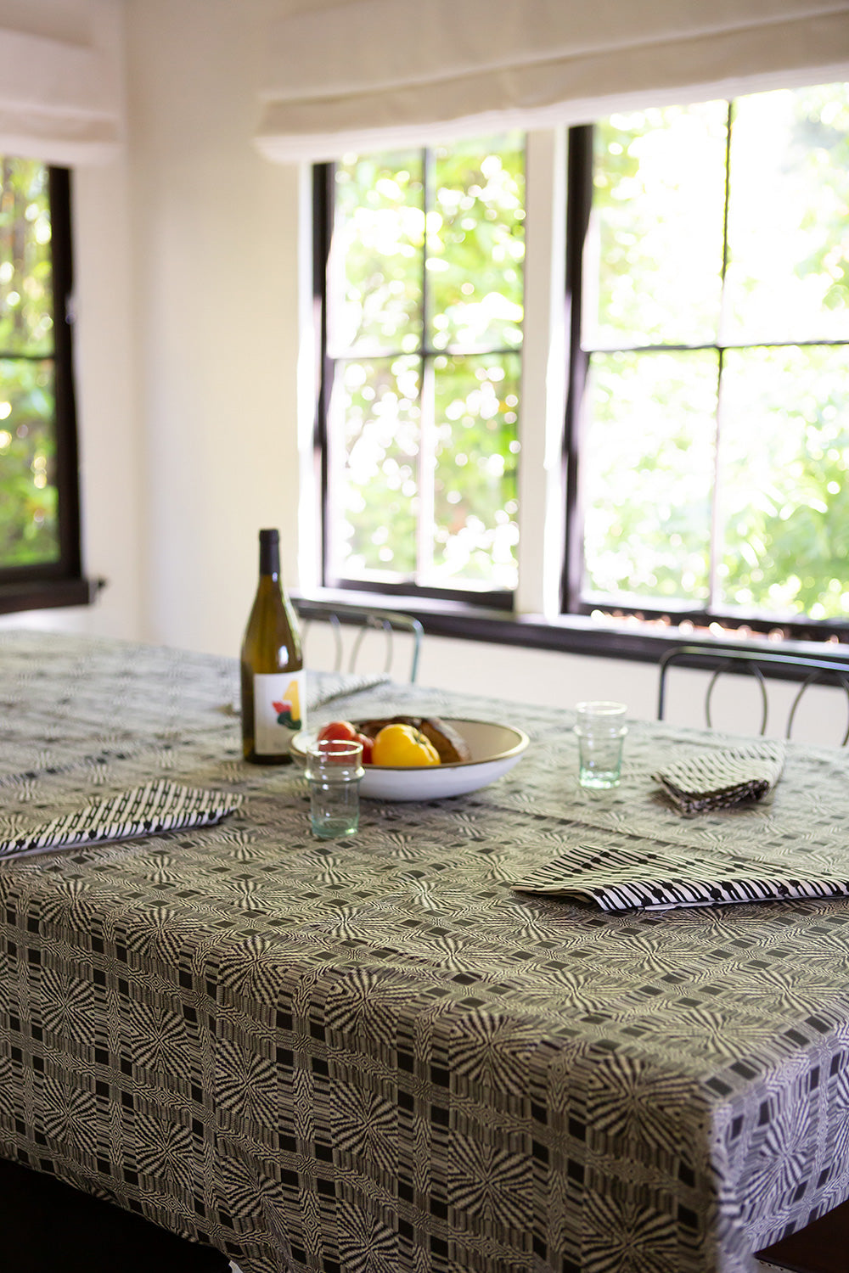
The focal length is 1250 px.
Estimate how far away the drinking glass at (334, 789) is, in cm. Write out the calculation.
Edge pixels: (333, 740), (336, 837)
Real span: about 11.1 cm
Span in pixels = sqrt((336 - 333)^2 + (837 - 740)^2) = 97 px
Distance from the camera = focal length * real span / span in pixels = 1250 * 11.1 / 97 = 143.0 cm
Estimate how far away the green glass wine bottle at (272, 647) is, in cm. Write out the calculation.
Edge pixels: (272, 529), (272, 765)
Real span: about 33.3 cm
Span in pixels = 765 - 529 = 236 px
Distance from the camera = focal length * real span / span in pixels = 1250 * 33.3 / 236 = 176.4 cm
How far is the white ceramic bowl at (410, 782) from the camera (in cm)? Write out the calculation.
Edge pixels: (296, 762), (529, 738)
Real span: about 28.7 cm
Span in pixels = sqrt((529 - 296)^2 + (762 - 738)^2) = 234 px
Distance from the camera = focal length * real span / span in pixels = 1250 * 28.7 / 234 = 153.3 cm
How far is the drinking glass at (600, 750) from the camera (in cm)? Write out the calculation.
Edge pixels: (599, 701), (599, 789)
Real span: about 11.5 cm
Span in pixels = 789 - 701 = 88 px
Distance from the camera = focal length * real span / span in pixels = 1250 * 11.5 / 88 = 163.4 cm
